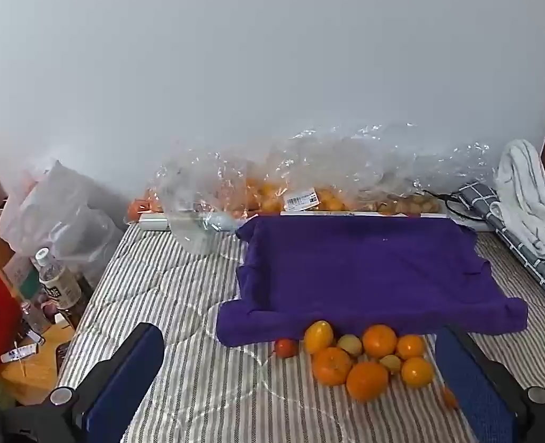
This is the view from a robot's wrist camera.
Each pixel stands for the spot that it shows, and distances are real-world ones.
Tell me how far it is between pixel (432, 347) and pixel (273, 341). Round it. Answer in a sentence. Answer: Measured in 3D, the distance from pixel (432, 347) to pixel (273, 341) is 7 inches.
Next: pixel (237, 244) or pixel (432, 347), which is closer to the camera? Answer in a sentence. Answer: Of pixel (237, 244) and pixel (432, 347), the lower depth value goes to pixel (432, 347).
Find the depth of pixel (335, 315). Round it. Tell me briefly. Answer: Pixel (335, 315) appears at a camera distance of 13 inches.
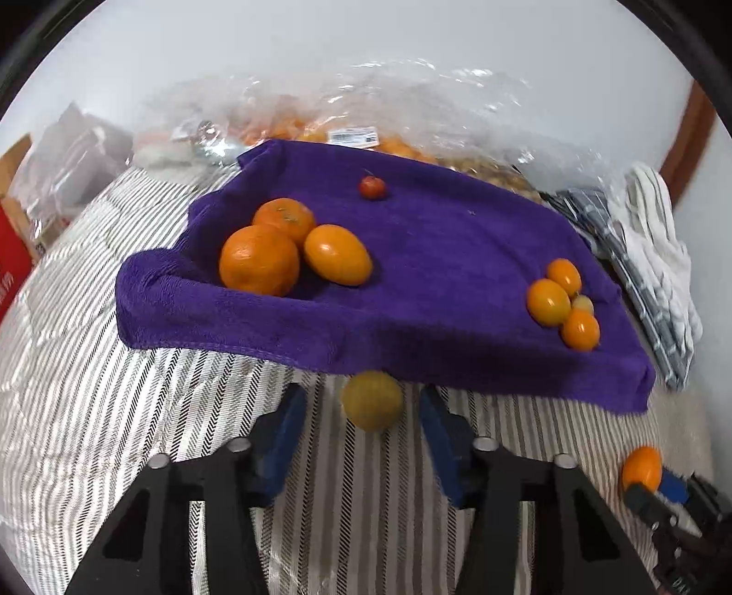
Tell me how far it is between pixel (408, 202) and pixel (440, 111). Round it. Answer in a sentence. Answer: Measured in 3D, the distance from pixel (408, 202) to pixel (440, 111) is 7 inches.
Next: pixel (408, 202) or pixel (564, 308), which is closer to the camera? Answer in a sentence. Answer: Of pixel (408, 202) and pixel (564, 308), the lower depth value goes to pixel (564, 308).
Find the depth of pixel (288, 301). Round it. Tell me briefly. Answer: Pixel (288, 301) appears at a camera distance of 4 inches.
